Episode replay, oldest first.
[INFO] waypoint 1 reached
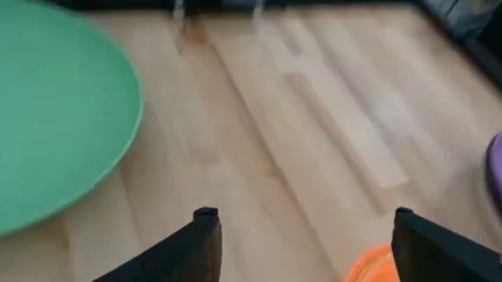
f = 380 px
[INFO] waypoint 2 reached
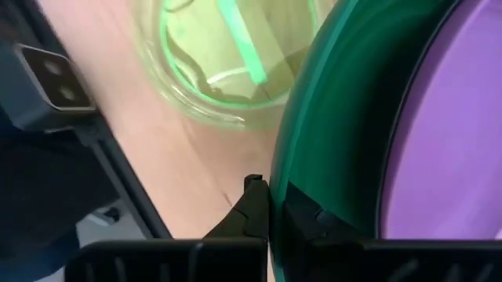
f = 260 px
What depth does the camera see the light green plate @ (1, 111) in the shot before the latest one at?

33.4 centimeters.

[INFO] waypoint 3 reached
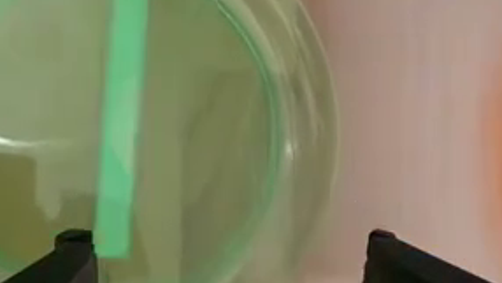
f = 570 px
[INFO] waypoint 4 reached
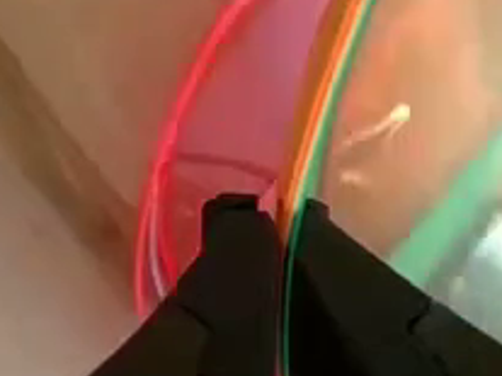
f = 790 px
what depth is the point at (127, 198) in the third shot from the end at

About 20.9 centimeters from the camera.

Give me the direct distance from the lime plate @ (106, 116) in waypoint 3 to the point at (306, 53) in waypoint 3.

Close to 8.5 centimeters.

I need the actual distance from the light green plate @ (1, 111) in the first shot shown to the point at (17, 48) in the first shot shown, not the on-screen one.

Estimated: 7.3 centimeters.

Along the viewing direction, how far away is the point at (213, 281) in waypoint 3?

Close to 20.8 centimeters.

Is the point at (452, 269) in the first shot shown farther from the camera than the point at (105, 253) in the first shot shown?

no

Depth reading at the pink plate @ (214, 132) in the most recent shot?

It's 19.1 centimeters away.

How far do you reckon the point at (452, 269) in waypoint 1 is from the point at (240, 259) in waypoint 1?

My estimate is 23.9 centimeters.

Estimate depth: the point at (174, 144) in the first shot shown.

35.8 centimeters, roughly.

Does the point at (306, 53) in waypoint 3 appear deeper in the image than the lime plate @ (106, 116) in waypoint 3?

yes

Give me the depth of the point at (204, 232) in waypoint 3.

It's about 20.8 centimeters away.

